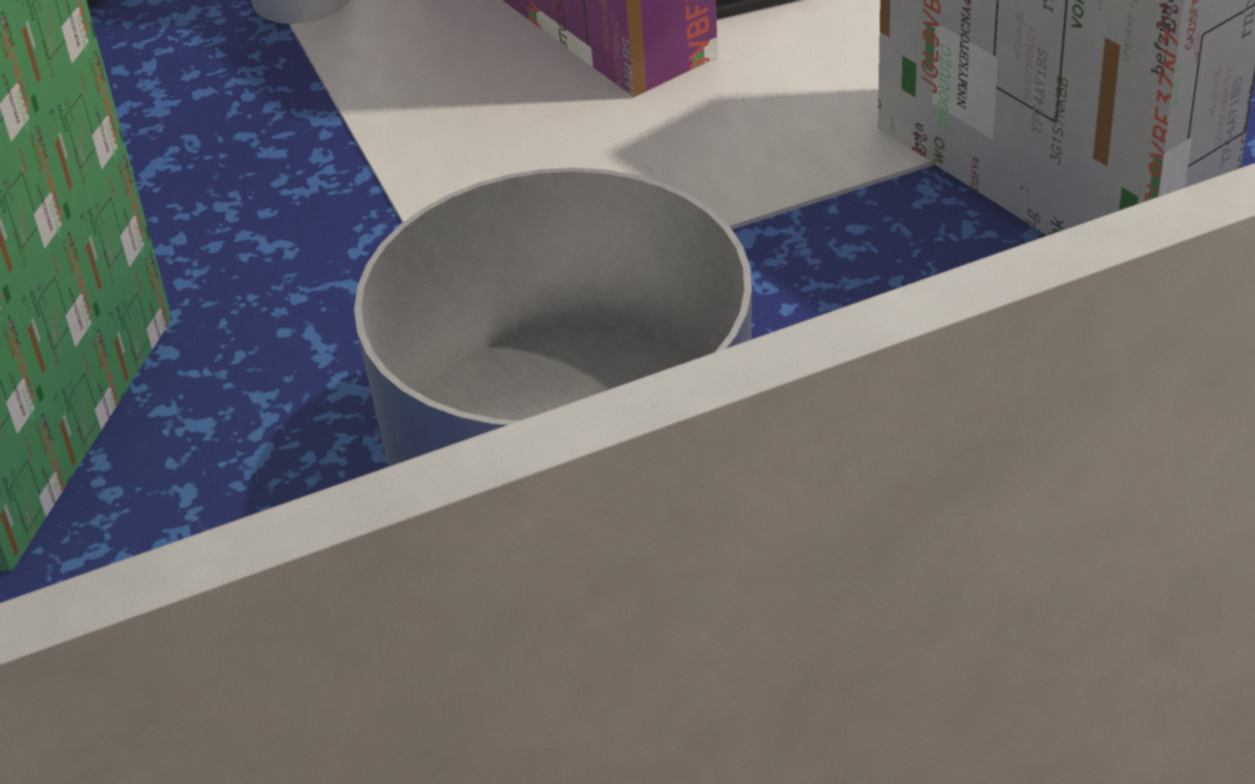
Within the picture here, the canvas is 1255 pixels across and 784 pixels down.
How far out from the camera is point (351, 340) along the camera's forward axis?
1069mm

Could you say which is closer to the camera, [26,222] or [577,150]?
[26,222]

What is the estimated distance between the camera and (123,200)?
102.2cm

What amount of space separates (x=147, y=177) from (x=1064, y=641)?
0.635 m

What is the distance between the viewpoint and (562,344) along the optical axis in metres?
1.051

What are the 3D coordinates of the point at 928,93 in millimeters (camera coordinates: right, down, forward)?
(152, -151, 1112)

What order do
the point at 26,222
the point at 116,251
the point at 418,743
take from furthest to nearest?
the point at 116,251 > the point at 26,222 > the point at 418,743

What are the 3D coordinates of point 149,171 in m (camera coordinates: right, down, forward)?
(-0.256, -0.118, 1.180)

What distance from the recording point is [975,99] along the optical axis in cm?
108.4

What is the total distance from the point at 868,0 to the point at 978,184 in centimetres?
18.6

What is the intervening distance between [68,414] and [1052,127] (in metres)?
0.478

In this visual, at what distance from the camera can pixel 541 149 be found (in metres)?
1.168

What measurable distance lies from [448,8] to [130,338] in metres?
0.327

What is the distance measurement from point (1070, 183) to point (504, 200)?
0.273 metres

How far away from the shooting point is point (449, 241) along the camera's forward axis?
1.004 metres

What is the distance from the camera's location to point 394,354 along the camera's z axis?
0.997 metres

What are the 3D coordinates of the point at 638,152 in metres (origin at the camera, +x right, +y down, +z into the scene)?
(0.006, -0.126, 1.161)

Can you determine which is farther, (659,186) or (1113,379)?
(659,186)

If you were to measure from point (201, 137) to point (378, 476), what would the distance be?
0.669 metres

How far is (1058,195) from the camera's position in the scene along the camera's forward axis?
1067mm

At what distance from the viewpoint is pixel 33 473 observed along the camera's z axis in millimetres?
976

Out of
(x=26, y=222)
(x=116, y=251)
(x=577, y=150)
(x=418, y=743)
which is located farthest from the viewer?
(x=577, y=150)
